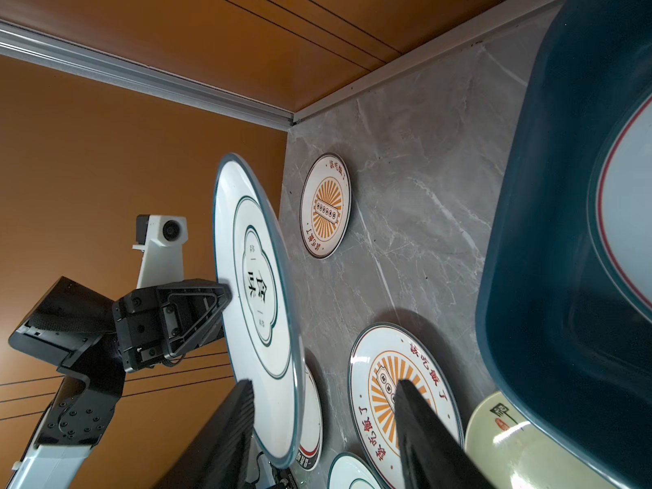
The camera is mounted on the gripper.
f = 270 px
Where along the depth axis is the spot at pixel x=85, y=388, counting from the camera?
Somewhere near 28.6 centimeters.
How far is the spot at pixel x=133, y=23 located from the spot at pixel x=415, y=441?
Somewhere around 59.0 centimeters.
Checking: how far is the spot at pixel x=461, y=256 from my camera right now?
I'd estimate 28.3 centimeters.
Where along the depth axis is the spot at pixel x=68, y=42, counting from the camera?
Roughly 49.3 centimeters.
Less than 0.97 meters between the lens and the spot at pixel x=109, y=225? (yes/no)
Yes
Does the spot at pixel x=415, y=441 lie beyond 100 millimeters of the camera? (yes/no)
No
